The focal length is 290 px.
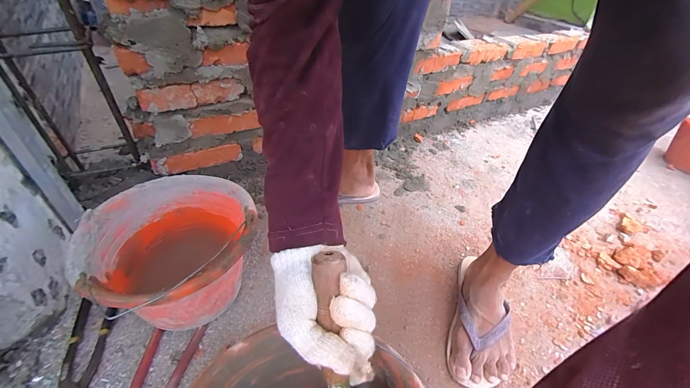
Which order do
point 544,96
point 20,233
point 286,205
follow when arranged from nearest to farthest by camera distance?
point 286,205, point 20,233, point 544,96

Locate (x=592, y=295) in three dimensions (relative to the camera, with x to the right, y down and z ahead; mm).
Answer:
(515, 212, 612)

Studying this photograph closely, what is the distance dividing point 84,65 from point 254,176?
85.3cm

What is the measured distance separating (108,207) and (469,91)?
42.20 inches

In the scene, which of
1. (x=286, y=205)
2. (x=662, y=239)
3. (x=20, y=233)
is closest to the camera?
(x=286, y=205)

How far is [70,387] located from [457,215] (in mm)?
776

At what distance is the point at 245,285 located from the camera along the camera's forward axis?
0.543 m

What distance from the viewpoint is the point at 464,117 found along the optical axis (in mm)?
1130

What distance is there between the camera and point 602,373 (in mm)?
174

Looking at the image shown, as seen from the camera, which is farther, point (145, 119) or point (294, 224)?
point (145, 119)

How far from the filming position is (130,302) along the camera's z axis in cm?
33.4

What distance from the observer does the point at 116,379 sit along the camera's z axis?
1.365ft

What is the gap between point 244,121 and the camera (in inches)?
26.55

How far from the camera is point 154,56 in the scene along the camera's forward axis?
0.509 m

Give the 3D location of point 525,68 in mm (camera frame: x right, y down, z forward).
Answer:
(718, -501, 1166)

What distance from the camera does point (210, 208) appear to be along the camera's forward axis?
0.541 meters

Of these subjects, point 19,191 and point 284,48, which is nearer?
point 284,48

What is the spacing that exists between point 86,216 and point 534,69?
1483 mm

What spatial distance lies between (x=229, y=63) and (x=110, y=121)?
533 mm

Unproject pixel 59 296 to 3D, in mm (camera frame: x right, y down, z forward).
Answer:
(-448, 161, 461)

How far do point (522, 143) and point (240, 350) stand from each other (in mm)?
1137

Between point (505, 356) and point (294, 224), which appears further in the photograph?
point (505, 356)

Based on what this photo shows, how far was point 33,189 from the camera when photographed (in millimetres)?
489
